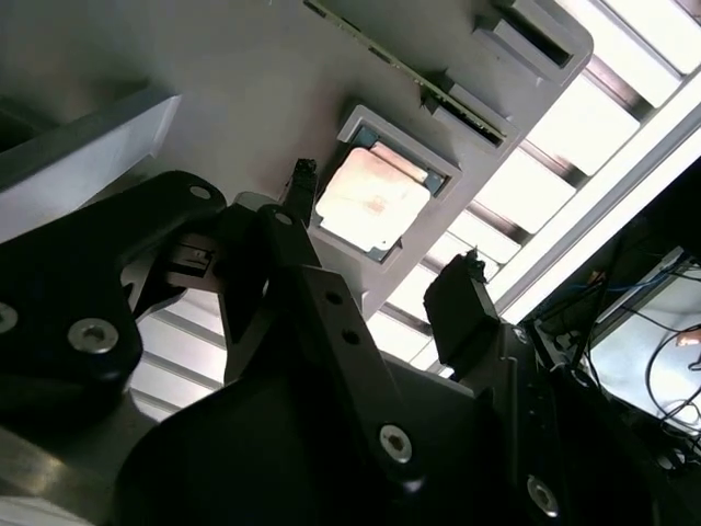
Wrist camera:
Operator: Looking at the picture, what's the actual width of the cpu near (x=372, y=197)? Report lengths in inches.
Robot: Roughly 1.7 inches.
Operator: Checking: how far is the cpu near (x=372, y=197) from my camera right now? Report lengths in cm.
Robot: Roughly 19.9 centimeters from the viewpoint.
